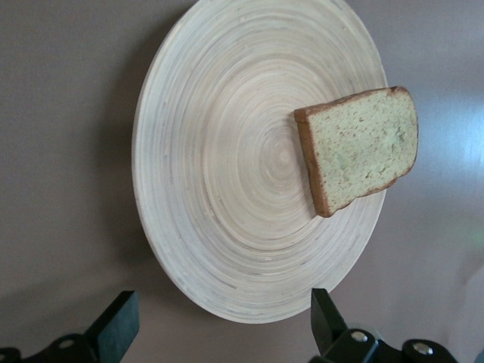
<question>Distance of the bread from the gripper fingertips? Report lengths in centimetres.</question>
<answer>roughly 21.9 centimeters</answer>
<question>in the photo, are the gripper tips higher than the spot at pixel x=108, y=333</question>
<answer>Yes.</answer>
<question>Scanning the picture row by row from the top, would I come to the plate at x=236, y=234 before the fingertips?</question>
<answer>Yes.</answer>
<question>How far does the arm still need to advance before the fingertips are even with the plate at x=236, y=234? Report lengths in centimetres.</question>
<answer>Approximately 9.7 centimeters.</answer>
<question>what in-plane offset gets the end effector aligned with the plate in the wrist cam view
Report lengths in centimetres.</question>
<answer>That's 0.3 centimeters right and 1.0 centimeters up.</answer>
